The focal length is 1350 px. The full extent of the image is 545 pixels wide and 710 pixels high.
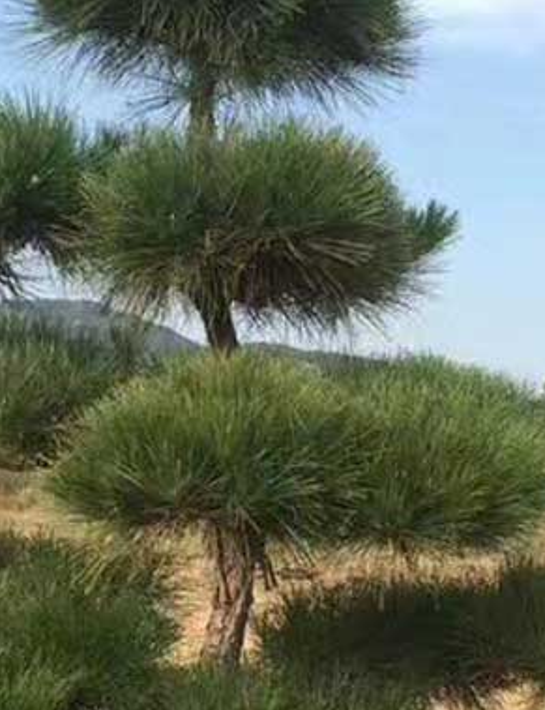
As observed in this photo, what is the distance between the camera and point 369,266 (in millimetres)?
3230

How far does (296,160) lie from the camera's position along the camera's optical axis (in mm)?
3009

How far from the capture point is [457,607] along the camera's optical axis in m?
3.28

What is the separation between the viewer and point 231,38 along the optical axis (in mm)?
3392

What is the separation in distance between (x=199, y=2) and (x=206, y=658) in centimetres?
160

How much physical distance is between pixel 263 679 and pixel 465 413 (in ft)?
2.29

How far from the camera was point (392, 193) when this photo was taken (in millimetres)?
3221

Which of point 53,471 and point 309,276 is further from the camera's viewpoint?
point 309,276

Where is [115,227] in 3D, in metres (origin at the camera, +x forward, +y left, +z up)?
(3.05, 0.36, 0.29)

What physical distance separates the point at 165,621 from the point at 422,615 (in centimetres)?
73

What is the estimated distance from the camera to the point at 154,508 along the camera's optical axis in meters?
2.54

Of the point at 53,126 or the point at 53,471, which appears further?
the point at 53,126

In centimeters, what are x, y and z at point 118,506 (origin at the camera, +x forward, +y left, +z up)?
(255, 29, -29)

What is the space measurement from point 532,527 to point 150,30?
5.24 ft

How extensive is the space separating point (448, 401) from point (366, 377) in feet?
0.91

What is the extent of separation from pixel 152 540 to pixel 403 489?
501 mm

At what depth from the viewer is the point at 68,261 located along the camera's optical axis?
3.45 metres

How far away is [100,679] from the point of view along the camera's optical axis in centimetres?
264

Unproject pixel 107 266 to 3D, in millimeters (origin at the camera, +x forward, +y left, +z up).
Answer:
(3183, 390, 208)

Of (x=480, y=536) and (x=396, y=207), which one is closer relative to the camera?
(x=480, y=536)

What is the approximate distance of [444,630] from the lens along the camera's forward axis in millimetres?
3291
